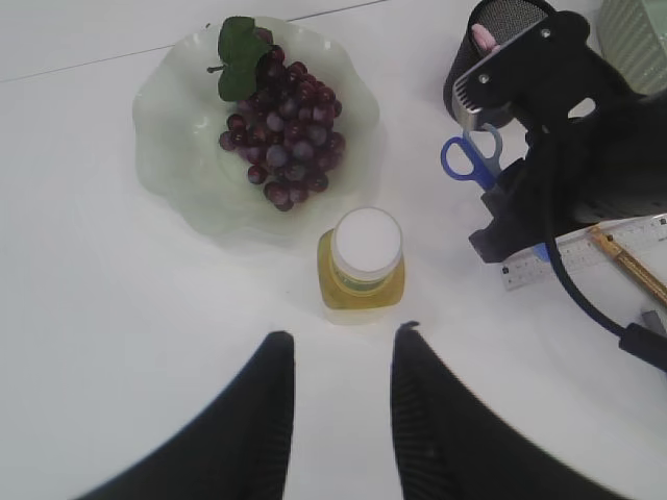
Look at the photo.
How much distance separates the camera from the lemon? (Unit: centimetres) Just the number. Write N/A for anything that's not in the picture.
N/A
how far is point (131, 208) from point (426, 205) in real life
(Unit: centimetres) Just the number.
29.0
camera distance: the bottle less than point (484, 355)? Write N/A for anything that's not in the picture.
yes
